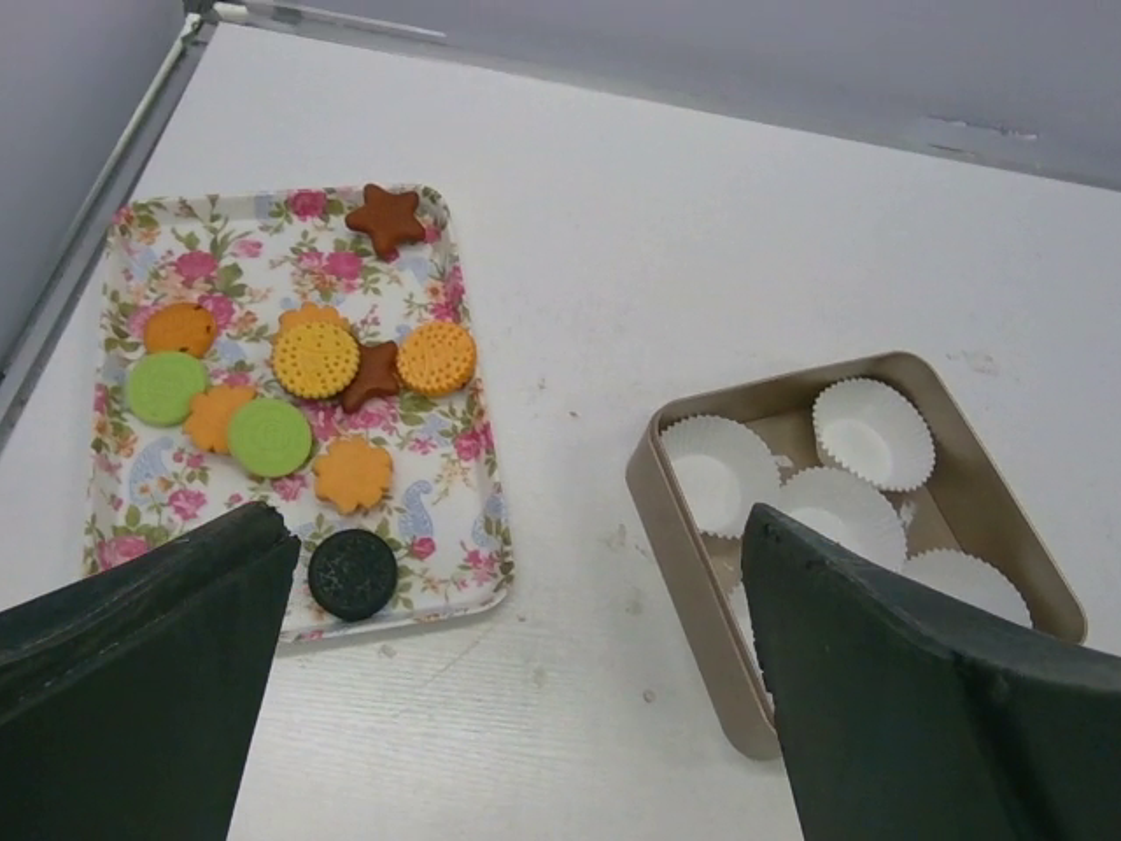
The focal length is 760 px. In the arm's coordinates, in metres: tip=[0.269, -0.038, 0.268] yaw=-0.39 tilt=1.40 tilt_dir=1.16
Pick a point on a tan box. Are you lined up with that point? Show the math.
Tan box: at (682, 580)
Going straight down, the gripper lands at: (454, 719)
Offset right in the image ≈ 0.113 m
Offset up in the image ≈ 0.069 m
Image right, in the arm's axes = (cos(yaw), sin(yaw)) = (cos(-0.39), sin(-0.39)) = (0.925, -0.380)
Image up, in the arm's axes = (-sin(yaw), cos(yaw)) = (0.380, 0.925)
Move = offset right × image right + offset up × image up = 0.113 × (0.925, -0.380) + 0.069 × (0.380, 0.925) = (0.131, 0.021) m
Target = tip + move = (0.269, -0.038) + (0.131, 0.021) = (0.400, -0.017) m
Distance to move = √(0.131² + 0.021²) = 0.133 m
Lined up (within 0.02 m)? 0.133 ≥ 0.02, so no
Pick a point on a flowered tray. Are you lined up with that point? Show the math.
Flowered tray: at (218, 263)
Going straight down, the gripper lands at: (454, 719)
Offset right in the image ≈ -0.169 m
Offset up in the image ≈ 0.267 m
Image right, in the arm's axes = (cos(yaw), sin(yaw)) = (cos(-0.39), sin(-0.39)) = (0.925, -0.380)
Image up, in the arm's axes = (-sin(yaw), cos(yaw)) = (0.380, 0.925)
Move = offset right × image right + offset up × image up = -0.169 × (0.925, -0.380) + 0.267 × (0.380, 0.925) = (-0.055, 0.311) m
Target = tip + move = (0.269, -0.038) + (-0.055, 0.311) = (0.214, 0.273) m
Distance to move = √((-0.055)² + 0.311²) = 0.316 m
Lined up (within 0.02 m)? 0.316 ≥ 0.02, so no
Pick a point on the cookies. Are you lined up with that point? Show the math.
Cookies: at (316, 358)
Going straight down, the gripper lands at: (454, 719)
Offset right in the image ≈ -0.093 m
Offset up in the image ≈ 0.189 m
Image right, in the arm's axes = (cos(yaw), sin(yaw)) = (cos(-0.39), sin(-0.39)) = (0.925, -0.380)
Image up, in the arm's axes = (-sin(yaw), cos(yaw)) = (0.380, 0.925)
Move = offset right × image right + offset up × image up = -0.093 × (0.925, -0.380) + 0.189 × (0.380, 0.925) = (-0.014, 0.210) m
Target = tip + move = (0.269, -0.038) + (-0.014, 0.210) = (0.255, 0.172) m
Distance to move = √((-0.014)² + 0.210²) = 0.210 m
Lined up (within 0.02 m)? 0.210 ≥ 0.02, so no
